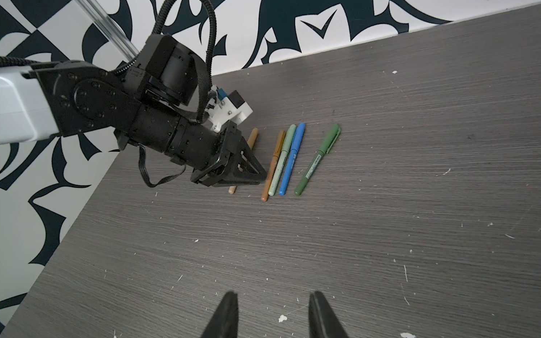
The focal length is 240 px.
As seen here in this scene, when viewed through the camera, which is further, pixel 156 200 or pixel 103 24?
pixel 103 24

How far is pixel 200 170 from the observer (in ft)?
1.142

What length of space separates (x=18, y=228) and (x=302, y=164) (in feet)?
2.223

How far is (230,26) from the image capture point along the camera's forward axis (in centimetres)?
62.9

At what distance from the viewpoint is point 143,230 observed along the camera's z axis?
492 mm

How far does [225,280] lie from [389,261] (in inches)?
8.93

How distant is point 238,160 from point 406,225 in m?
0.237

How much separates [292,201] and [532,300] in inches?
10.70

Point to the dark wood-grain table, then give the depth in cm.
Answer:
(430, 208), 29.8 cm

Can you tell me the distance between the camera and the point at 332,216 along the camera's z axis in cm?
34.4

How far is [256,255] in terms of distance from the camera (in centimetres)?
36.1

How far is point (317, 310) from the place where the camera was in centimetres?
8.1

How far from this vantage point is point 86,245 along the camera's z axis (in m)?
0.541

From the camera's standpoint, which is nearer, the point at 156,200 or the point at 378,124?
the point at 378,124

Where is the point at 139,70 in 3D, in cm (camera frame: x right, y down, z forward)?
(-14.8, -10.4, 27.5)

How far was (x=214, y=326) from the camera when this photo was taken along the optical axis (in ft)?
0.246

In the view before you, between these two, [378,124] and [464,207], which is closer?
[464,207]

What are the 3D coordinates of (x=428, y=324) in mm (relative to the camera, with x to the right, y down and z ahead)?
(159, 146, 244)
